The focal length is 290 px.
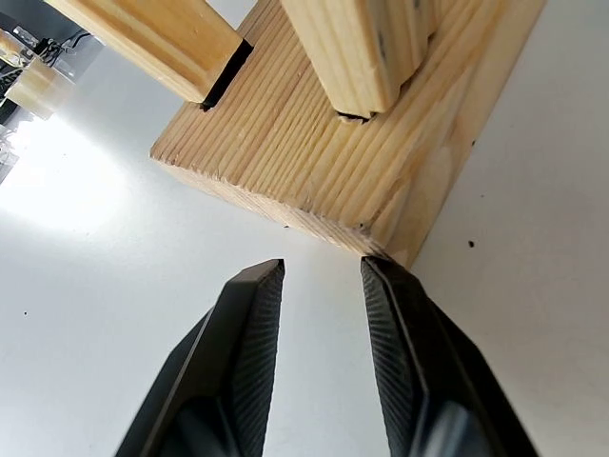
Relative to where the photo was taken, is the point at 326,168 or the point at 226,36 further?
the point at 226,36

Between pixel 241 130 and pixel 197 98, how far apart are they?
1.69 inches

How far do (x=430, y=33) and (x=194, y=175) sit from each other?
0.394ft

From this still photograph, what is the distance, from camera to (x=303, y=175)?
104mm

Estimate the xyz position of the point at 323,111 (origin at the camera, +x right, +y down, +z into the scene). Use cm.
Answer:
(0.4, -5.4, 11.4)

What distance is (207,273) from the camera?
0.150 meters

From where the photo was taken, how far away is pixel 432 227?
0.363ft

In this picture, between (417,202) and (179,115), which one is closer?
(417,202)

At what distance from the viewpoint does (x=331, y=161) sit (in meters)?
0.099

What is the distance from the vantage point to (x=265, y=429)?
7.0 centimetres

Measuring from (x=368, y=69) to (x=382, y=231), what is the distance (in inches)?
1.88

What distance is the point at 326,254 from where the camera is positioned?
0.120 metres

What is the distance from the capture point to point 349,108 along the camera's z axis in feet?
0.326

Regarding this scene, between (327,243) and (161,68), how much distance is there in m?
0.120

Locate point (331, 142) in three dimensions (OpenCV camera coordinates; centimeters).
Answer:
(0.7, -3.7, 10.3)

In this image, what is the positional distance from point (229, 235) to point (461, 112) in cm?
11.7

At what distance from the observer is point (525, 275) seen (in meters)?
0.091

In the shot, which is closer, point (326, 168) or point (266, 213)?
point (326, 168)

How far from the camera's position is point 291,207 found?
10.1 cm

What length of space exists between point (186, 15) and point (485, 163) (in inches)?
6.02

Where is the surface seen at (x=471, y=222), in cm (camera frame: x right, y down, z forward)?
(5.7, -0.9, 10.4)
